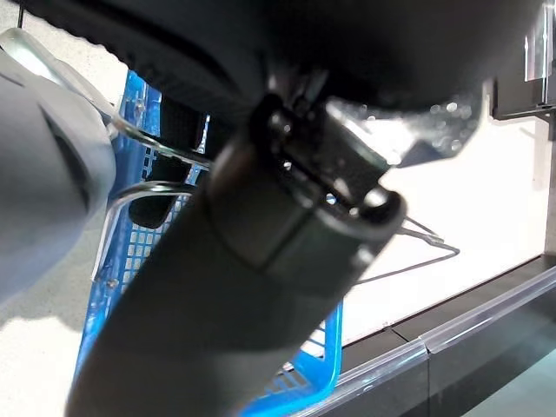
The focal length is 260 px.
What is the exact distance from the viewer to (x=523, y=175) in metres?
0.90

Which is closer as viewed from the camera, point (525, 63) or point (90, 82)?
point (90, 82)

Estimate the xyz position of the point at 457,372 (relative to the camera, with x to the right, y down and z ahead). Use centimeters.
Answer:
(48.1, 41.8, 70.9)

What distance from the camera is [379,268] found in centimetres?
72.8

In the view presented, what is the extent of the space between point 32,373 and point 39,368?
1.5 centimetres

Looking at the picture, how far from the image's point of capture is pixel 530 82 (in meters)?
0.67

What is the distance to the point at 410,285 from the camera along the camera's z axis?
784mm

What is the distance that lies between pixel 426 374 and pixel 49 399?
83.7 centimetres

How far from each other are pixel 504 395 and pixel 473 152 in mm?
759

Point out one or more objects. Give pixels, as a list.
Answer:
- basket (130, 253)

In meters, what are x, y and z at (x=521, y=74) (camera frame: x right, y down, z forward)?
(0.636, -0.387, 0.679)

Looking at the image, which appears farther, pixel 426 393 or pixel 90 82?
pixel 426 393

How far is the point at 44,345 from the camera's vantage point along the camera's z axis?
0.47m

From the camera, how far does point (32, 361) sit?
46.8 cm

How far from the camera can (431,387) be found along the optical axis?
677mm

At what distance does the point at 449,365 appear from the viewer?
0.69m

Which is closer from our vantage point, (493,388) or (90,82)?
(90,82)

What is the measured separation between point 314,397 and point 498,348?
788 millimetres
